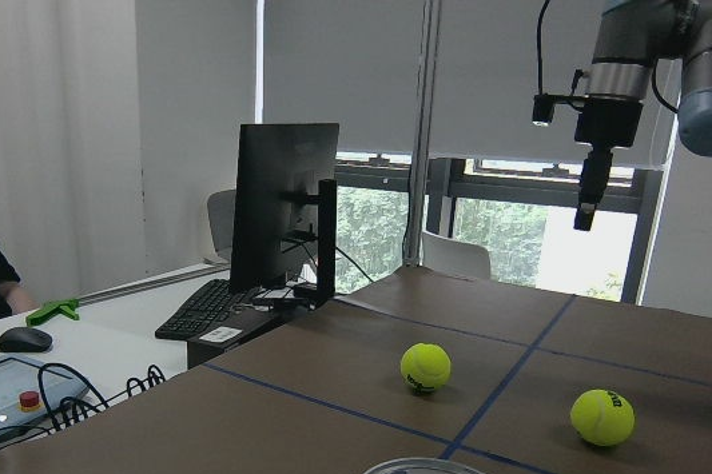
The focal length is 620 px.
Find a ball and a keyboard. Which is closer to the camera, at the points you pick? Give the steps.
Ball: at (600, 414), depth ≈ 72.1 cm
Keyboard: at (211, 303), depth ≈ 152.6 cm
Depths: 72.1 < 152.6
Closer: ball
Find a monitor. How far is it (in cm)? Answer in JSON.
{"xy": [286, 160], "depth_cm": 127.2}
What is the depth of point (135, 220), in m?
2.511
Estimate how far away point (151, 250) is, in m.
2.555
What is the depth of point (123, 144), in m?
2.439
